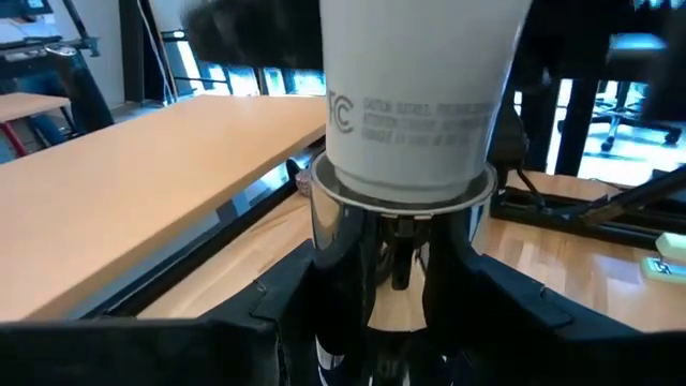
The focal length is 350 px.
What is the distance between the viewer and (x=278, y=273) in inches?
3.15

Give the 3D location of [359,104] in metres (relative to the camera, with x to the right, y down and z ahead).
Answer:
(0.003, -0.018, 0.066)

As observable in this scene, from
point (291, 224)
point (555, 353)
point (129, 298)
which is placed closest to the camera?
point (555, 353)

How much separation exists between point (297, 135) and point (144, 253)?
0.45m

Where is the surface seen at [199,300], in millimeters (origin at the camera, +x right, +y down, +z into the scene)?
(-213, 152, 503)

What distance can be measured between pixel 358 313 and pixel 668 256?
57.4cm

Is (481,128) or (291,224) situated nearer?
(481,128)

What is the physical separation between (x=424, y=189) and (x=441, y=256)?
16 mm

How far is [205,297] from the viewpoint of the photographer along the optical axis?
0.51 metres

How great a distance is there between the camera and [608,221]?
55.8 centimetres

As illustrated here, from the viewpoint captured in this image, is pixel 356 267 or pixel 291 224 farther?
pixel 291 224

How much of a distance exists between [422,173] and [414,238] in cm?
1.4

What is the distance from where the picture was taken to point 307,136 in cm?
84.7

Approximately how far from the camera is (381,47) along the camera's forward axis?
6.0 centimetres

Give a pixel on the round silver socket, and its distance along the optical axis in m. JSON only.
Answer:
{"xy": [354, 227], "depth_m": 0.074}

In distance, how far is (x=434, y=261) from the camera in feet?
0.25

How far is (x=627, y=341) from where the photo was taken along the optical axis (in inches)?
1.68

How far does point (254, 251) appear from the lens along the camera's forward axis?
590 millimetres
